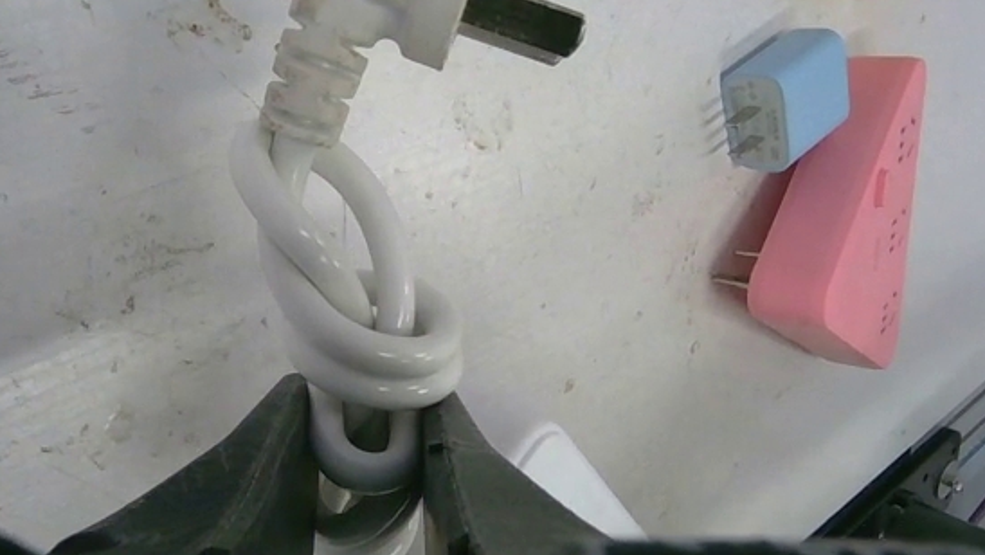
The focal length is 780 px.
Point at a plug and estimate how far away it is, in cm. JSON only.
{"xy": [786, 85], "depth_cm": 28.9}
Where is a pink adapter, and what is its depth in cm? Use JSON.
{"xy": [823, 285], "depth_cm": 29.8}
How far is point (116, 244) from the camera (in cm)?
19.3
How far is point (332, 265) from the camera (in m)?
0.116
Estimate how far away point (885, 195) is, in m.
0.326
